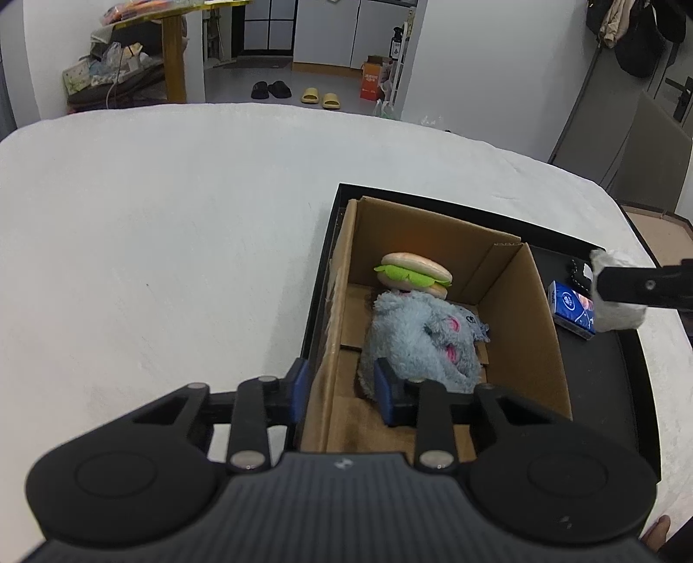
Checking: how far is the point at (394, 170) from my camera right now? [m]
0.479 m
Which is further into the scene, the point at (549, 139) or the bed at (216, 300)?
I don't see any bed in this image.
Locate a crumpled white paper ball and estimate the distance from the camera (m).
(617, 318), 0.128 m
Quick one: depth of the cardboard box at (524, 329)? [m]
0.220 m
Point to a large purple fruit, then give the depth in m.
There isn't a large purple fruit in this view.
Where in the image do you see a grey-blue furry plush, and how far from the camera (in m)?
(422, 340), 0.200 m
